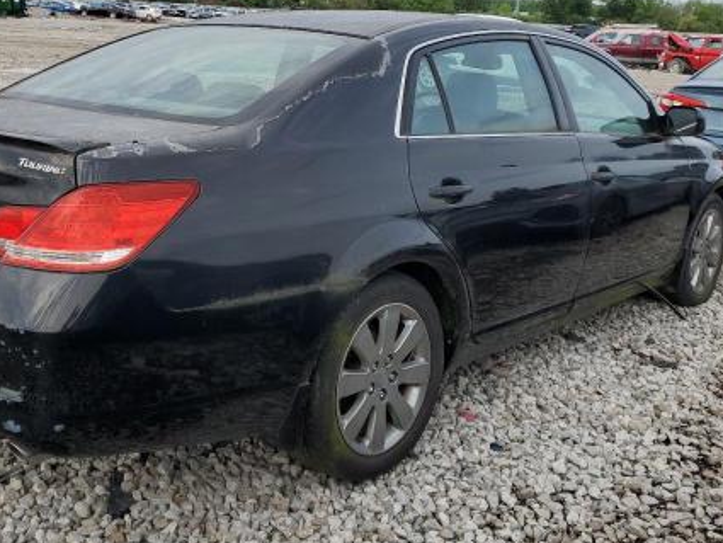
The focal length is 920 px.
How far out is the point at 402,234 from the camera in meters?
3.05

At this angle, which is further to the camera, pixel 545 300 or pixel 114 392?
pixel 545 300

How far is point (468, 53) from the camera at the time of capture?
12.1 feet

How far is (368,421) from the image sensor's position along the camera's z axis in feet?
10.4

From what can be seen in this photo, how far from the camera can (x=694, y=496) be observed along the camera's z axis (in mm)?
3449

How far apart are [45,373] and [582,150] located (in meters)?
2.67

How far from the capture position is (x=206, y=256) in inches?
98.0

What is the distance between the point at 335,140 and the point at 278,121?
215mm

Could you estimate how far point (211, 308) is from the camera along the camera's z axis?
253cm

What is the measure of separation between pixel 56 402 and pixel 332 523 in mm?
1068

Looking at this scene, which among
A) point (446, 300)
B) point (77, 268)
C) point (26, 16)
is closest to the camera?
point (77, 268)

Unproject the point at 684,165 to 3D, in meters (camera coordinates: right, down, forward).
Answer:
(1.74, -0.57, 5.10)

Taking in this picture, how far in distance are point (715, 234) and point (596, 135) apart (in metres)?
1.77

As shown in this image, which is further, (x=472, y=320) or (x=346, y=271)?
(x=472, y=320)

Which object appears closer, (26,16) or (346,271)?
(346,271)

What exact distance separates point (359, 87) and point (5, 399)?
1.51m

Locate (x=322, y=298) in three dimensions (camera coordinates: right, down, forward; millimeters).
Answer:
(-119, 82, 2790)

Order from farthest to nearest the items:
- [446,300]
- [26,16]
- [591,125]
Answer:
1. [26,16]
2. [591,125]
3. [446,300]

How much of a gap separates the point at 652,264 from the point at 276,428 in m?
2.77

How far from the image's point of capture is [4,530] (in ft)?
9.30

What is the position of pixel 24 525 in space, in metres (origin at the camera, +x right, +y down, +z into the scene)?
(-1.06, 0.80, 2.87)

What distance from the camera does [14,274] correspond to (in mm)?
2393

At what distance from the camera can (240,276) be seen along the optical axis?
2.57 metres
